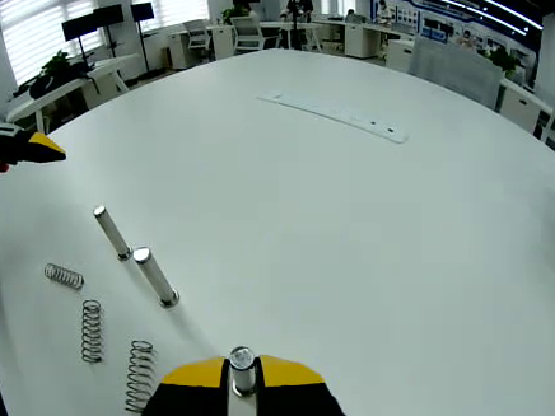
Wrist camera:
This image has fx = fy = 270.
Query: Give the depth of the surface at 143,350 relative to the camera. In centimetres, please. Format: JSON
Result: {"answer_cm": 15.6}
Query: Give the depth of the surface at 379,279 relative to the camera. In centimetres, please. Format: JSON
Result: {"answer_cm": 20.7}
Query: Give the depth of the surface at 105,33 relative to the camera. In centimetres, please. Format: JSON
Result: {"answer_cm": 300.6}
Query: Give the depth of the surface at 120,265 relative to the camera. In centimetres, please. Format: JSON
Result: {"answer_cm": 21.6}
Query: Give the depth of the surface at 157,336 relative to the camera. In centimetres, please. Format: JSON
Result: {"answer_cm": 16.8}
